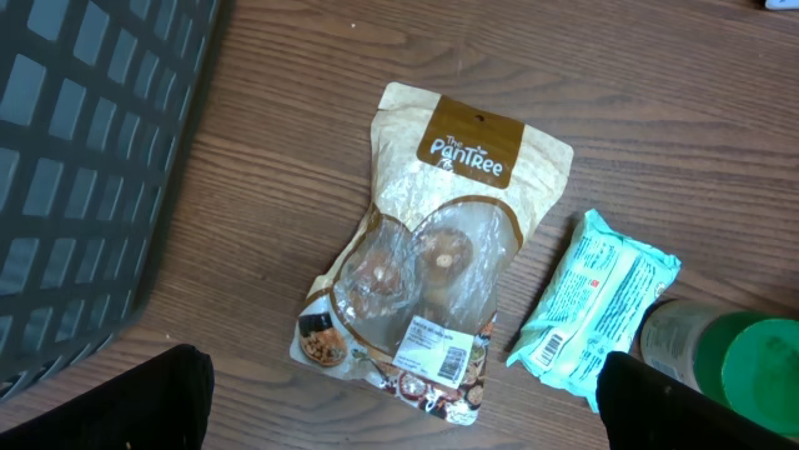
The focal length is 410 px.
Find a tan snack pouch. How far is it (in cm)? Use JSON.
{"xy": [470, 170], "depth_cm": 28.7}
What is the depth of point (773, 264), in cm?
31.1
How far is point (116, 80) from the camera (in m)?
0.20
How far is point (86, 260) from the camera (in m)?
0.21
